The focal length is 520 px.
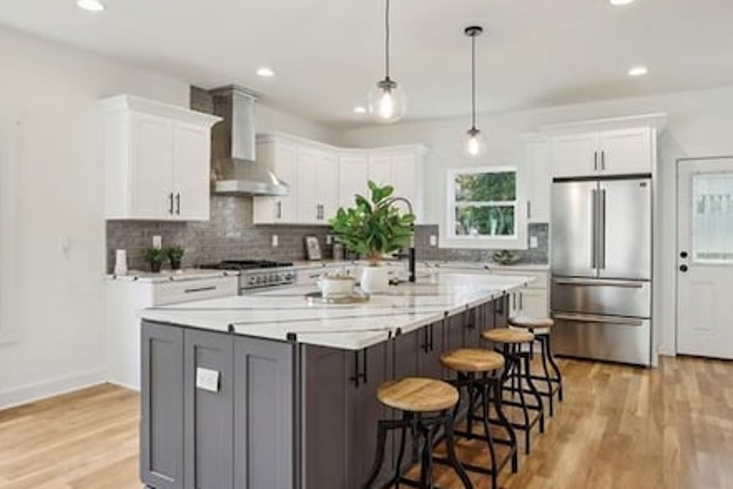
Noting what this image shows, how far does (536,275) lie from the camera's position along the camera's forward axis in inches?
214

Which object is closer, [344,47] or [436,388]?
[436,388]

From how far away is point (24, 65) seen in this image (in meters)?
3.78

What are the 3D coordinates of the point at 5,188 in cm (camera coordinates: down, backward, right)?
(-40, -369, -254)

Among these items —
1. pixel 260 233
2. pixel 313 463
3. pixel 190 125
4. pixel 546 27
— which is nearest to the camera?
pixel 313 463

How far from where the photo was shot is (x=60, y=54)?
3991 millimetres

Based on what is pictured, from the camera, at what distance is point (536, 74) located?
4.61 metres

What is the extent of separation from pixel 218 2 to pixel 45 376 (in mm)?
3015

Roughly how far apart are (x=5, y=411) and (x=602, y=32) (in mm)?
4957

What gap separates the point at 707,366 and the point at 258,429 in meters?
4.65

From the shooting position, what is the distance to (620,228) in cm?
498

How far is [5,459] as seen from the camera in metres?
2.93

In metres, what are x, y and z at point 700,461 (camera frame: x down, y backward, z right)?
(1.20, -2.89, 1.85)

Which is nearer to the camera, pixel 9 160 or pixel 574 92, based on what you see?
pixel 9 160

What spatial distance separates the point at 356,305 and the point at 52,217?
2.74 m

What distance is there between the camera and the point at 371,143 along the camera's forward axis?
7.18 metres

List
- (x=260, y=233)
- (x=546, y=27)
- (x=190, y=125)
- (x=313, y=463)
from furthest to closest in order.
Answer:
(x=260, y=233) → (x=190, y=125) → (x=546, y=27) → (x=313, y=463)

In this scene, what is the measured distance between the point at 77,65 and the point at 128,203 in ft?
3.77

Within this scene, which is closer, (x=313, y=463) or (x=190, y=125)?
(x=313, y=463)

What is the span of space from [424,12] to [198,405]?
265 centimetres

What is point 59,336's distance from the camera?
406cm

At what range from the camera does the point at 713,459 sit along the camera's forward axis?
2907 millimetres

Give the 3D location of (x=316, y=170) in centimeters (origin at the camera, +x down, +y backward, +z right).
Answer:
(-91, -635, -61)
